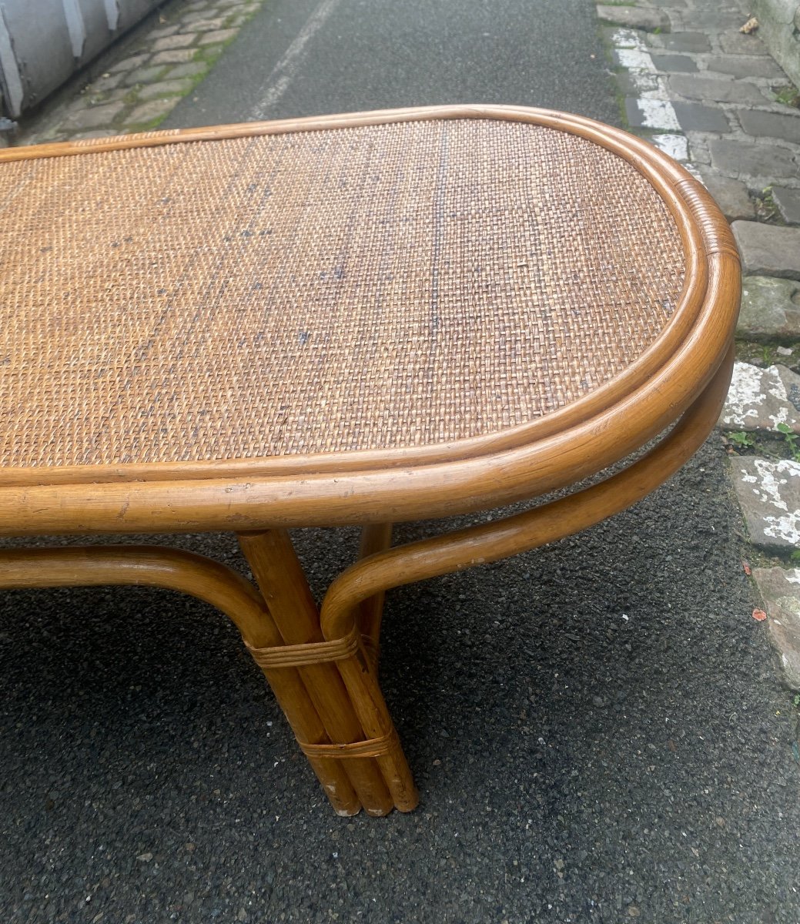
How far is the paving stone block at (716, 89) from where the picture was taken? No need to be exact. Spell it out.
two hundred twenty-one centimetres
how long the paving stone block at (716, 89) in real life
No need to be exact. Spell it out.
twenty-one centimetres
